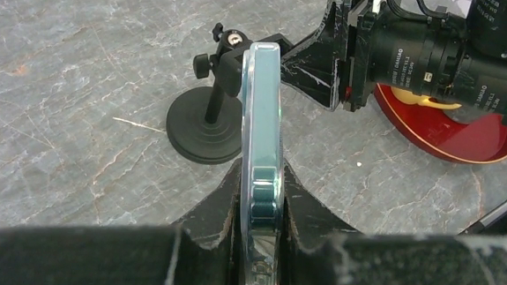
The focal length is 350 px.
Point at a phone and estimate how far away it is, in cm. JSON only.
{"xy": [264, 104], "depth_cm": 10.6}
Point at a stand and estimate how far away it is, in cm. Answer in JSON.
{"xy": [205, 129], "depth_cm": 44.6}
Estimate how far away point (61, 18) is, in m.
0.49
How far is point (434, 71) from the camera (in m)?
0.23
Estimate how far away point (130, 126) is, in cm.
44.1
